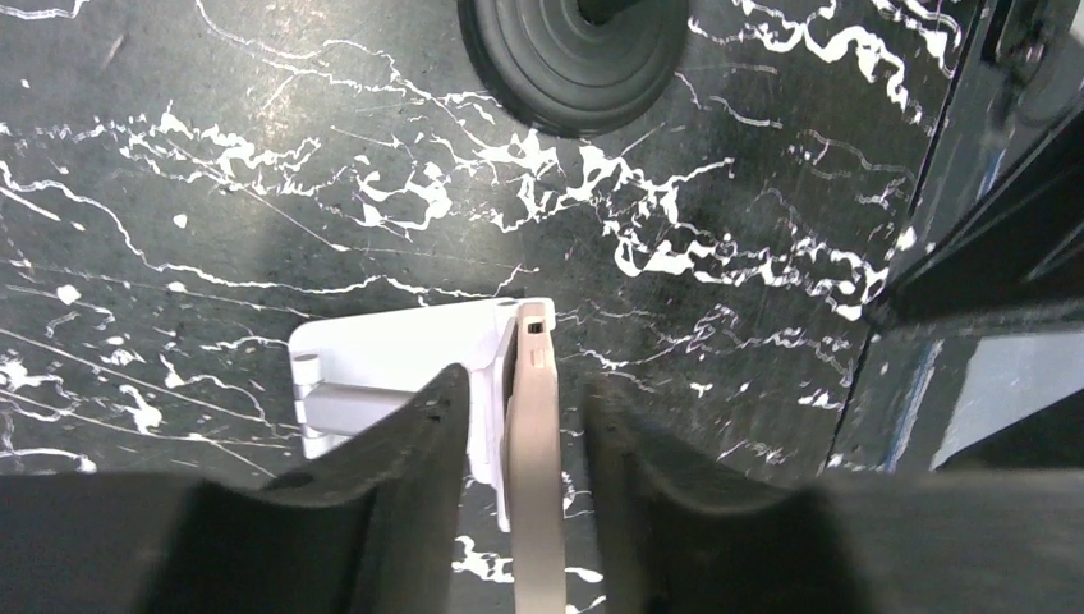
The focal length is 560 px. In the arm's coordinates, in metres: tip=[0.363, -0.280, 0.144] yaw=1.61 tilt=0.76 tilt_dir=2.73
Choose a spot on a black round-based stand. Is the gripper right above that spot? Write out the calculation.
Black round-based stand: pixel (574, 58)
Where the gripper would land: (523, 378)
Offset right in the image ≈ 0.065 m
Offset up in the image ≈ 0.109 m
Image right, in the arm's axes = (cos(yaw), sin(yaw)) = (cos(1.61), sin(1.61)) = (-0.039, 0.999)
Image up, in the arm's axes = (-sin(yaw), cos(yaw)) = (-0.999, -0.039)
Move = offset right × image right + offset up × image up = 0.065 × (-0.039, 0.999) + 0.109 × (-0.999, -0.039) = (-0.111, 0.061) m
Target = tip + move = (0.363, -0.280) + (-0.111, 0.061) = (0.252, -0.219) m
Length of the move = √((-0.111)² + 0.061²) = 0.127 m
Lined up (within 0.02 m)? 0.127 ≥ 0.02, so no
